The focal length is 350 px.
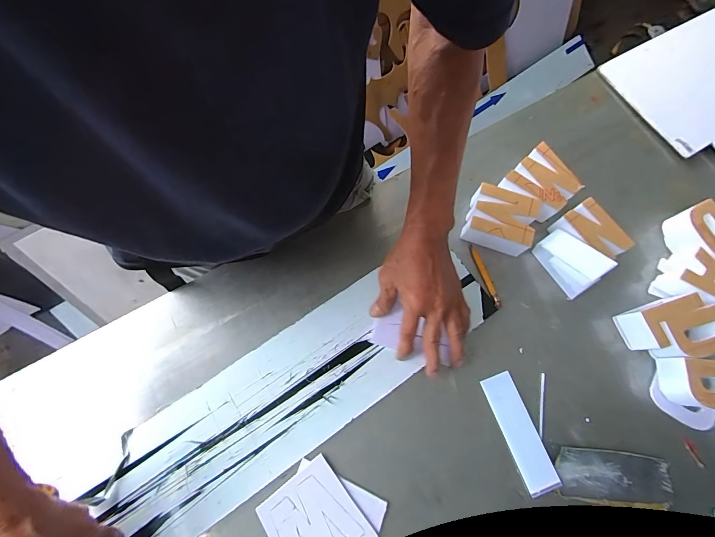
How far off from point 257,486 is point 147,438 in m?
0.141

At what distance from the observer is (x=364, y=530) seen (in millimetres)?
391

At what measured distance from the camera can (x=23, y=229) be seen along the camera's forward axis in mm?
935

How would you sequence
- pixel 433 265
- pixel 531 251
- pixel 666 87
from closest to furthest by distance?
1. pixel 433 265
2. pixel 531 251
3. pixel 666 87

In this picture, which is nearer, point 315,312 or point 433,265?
point 433,265

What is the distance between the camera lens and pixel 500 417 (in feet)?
1.414

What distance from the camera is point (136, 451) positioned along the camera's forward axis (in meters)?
0.406

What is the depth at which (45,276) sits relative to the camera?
994 millimetres

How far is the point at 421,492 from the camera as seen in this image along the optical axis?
16.11 inches

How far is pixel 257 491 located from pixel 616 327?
50.4 centimetres

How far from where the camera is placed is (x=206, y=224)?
11.46 inches

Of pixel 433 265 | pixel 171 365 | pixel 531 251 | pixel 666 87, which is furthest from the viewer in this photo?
pixel 666 87

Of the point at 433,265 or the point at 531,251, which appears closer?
the point at 433,265

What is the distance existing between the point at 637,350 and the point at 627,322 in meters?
0.048

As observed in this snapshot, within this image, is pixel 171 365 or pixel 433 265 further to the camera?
pixel 171 365

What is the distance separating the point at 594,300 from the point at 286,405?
0.453m

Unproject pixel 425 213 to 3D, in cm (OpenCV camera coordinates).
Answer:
(7.4, -6.0, 38.0)

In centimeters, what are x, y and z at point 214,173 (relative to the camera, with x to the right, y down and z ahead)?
(-10.7, -7.1, 26.1)

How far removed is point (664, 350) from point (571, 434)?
162 millimetres

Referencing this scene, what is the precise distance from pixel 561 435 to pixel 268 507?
0.356 metres

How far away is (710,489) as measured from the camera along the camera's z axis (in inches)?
16.42

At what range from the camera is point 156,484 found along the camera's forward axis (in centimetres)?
39.9

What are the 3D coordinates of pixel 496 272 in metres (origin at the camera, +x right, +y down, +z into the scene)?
(0.191, 0.005, 0.479)
